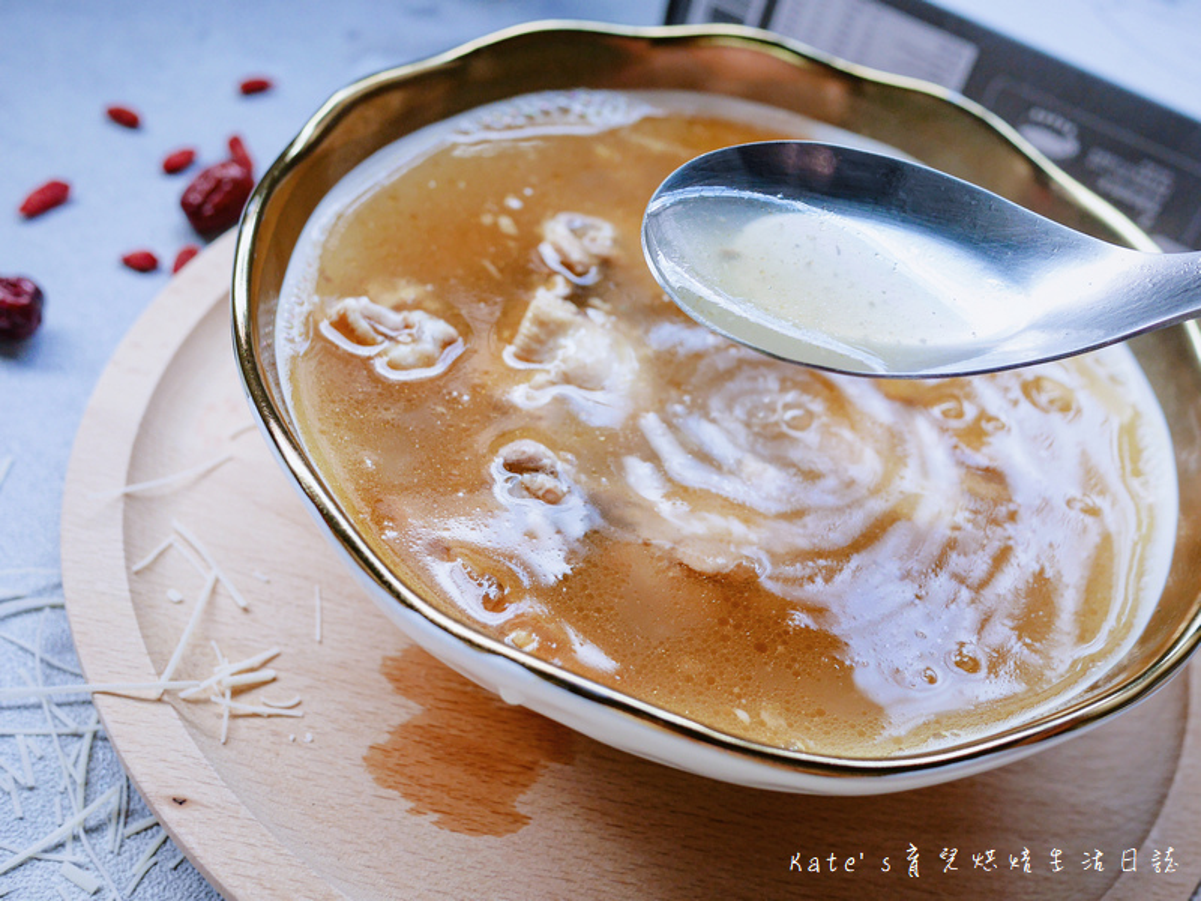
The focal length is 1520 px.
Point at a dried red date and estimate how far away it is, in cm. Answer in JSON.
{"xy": [219, 191], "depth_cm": 29.9}
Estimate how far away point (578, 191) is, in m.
0.264
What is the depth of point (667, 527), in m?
0.223
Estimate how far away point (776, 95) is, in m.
0.284
